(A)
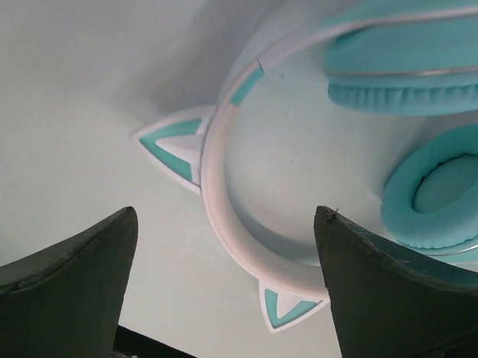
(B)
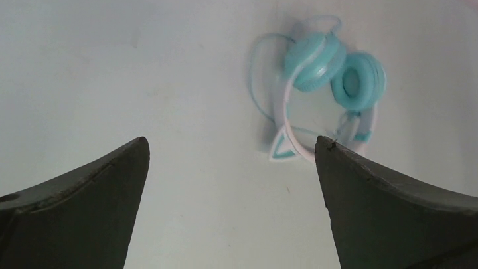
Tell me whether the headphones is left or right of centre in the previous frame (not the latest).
right
